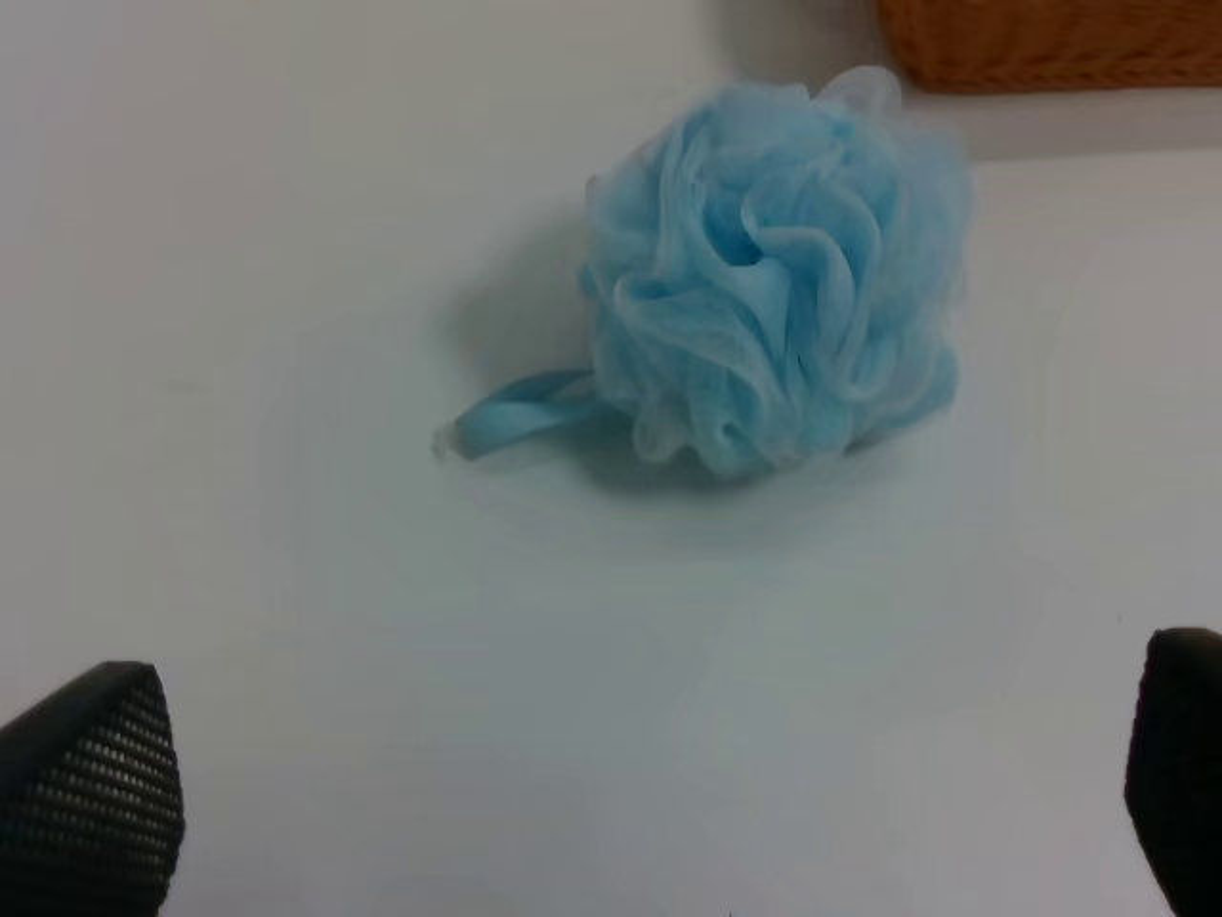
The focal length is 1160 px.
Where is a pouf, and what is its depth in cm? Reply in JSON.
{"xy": [774, 277], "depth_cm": 35.3}
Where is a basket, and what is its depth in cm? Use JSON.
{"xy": [1051, 42], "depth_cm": 49.7}
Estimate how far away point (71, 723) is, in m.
0.103
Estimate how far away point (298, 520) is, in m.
0.413
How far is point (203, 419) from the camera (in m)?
0.436
